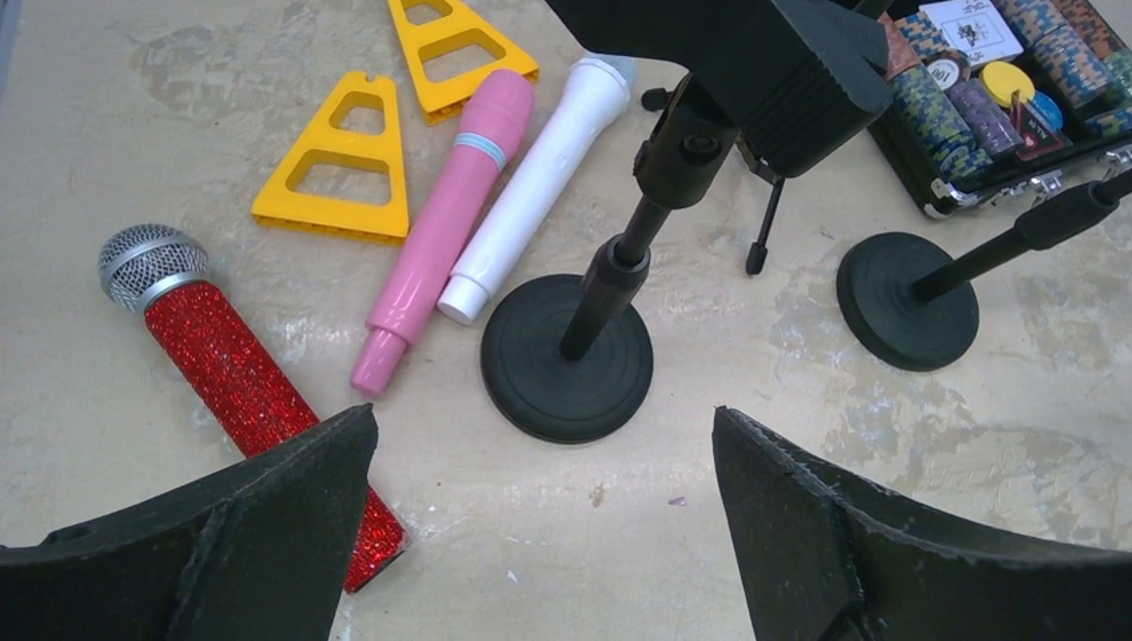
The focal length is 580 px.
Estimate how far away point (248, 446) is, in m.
0.29
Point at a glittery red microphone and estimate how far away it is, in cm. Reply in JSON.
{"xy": [151, 259], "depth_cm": 29.6}
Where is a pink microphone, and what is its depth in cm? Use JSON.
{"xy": [501, 106], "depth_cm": 37.9}
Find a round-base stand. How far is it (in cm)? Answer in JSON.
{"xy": [568, 401], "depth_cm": 34.5}
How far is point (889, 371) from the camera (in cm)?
41.1
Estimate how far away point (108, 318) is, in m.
0.33
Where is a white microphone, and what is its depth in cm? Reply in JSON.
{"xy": [602, 74], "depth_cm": 39.9}
